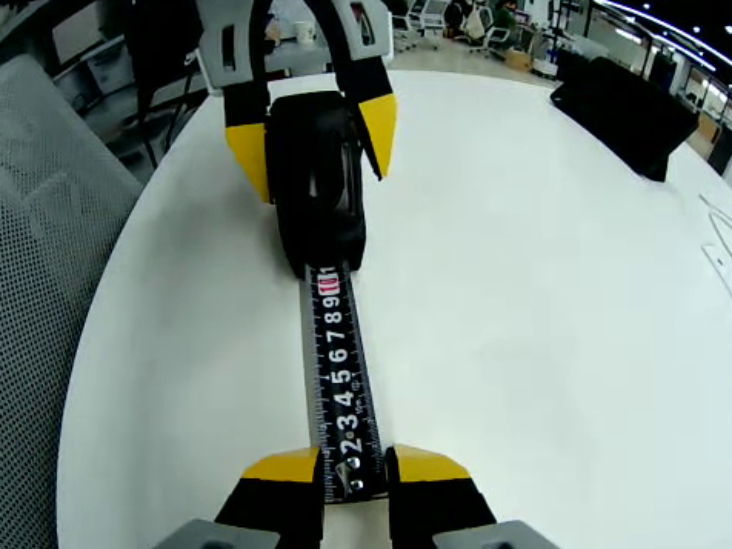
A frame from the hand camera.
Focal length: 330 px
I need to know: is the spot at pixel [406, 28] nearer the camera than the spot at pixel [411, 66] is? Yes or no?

No.

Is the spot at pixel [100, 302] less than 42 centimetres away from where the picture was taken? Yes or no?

Yes.

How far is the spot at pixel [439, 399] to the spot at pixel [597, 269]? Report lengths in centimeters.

~15.4 centimetres

